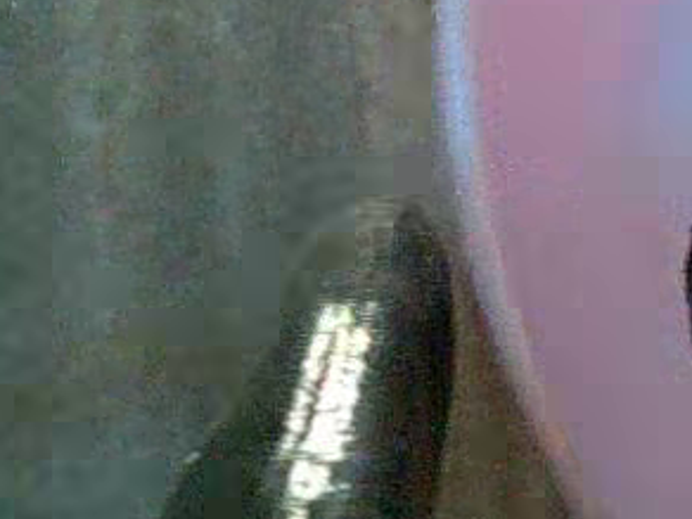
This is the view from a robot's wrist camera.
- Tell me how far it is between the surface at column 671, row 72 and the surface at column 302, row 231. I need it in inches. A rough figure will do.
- 2 in
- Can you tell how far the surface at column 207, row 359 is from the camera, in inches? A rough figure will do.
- 4 in
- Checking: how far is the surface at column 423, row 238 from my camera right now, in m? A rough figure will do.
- 0.10 m
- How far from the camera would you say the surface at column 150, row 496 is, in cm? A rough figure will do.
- 11 cm
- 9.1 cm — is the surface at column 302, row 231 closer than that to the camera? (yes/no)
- no
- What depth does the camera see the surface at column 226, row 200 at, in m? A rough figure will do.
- 0.12 m
